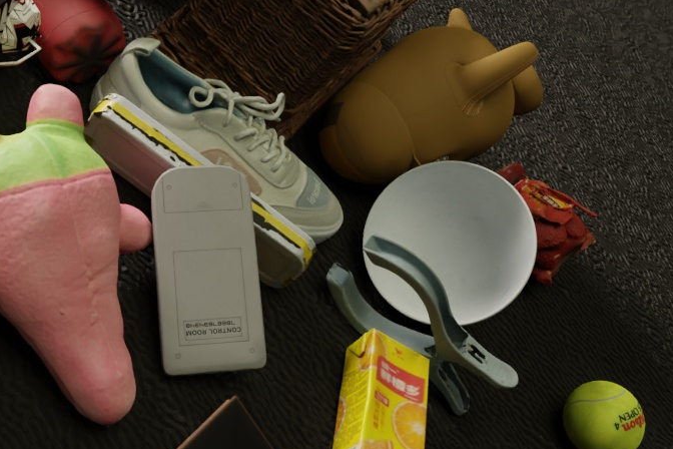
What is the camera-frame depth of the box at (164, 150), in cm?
73.0
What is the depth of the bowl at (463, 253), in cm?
80.7
